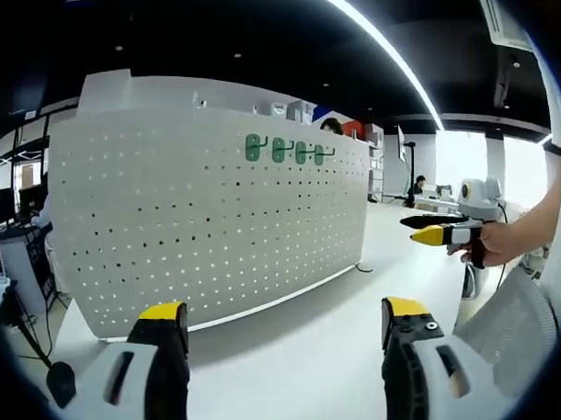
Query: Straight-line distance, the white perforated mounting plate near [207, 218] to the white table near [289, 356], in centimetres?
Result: 25.8 cm.
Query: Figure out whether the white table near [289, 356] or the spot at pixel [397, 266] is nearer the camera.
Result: The white table near [289, 356].
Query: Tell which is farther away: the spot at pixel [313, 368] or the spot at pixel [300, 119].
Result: The spot at pixel [300, 119].
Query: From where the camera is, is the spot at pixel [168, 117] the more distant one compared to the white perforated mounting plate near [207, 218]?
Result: No.
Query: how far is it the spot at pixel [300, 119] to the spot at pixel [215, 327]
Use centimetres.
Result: 299.5 cm.
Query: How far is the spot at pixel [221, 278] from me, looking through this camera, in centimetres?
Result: 31.0 cm.
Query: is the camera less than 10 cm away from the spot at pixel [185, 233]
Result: No.
